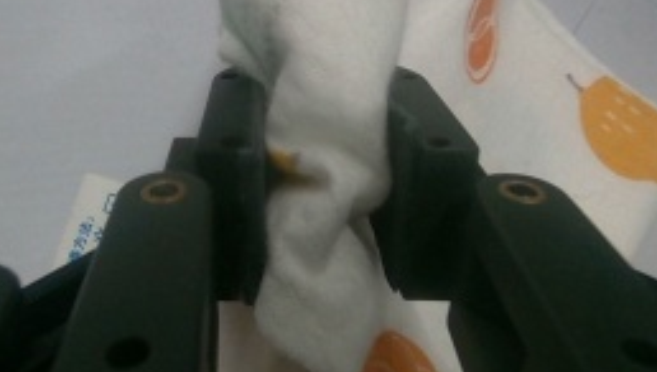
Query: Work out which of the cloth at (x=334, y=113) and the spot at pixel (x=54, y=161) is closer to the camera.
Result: Closer: the cloth at (x=334, y=113)
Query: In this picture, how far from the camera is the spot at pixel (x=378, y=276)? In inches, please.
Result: Close to 3.8 in.
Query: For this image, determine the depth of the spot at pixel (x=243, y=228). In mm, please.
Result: I'd say 85 mm.
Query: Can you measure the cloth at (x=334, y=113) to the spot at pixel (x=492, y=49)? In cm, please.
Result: Around 7.9 cm, point to point.
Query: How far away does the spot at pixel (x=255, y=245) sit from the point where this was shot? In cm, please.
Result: Maybe 8.7 cm.
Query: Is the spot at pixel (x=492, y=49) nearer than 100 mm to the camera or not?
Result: No.
